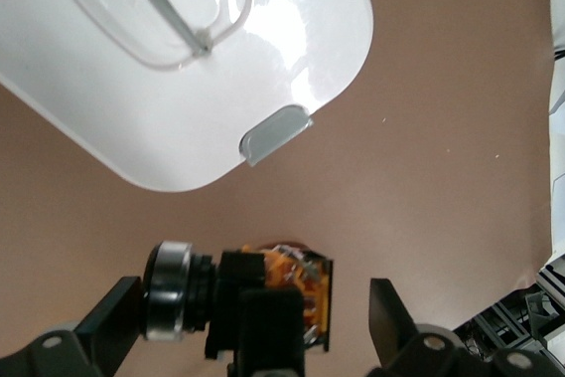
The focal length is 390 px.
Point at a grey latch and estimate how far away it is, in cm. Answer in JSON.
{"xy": [291, 119], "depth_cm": 31.3}
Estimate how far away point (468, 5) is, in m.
0.501
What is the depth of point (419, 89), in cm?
55.3
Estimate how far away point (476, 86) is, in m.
0.587
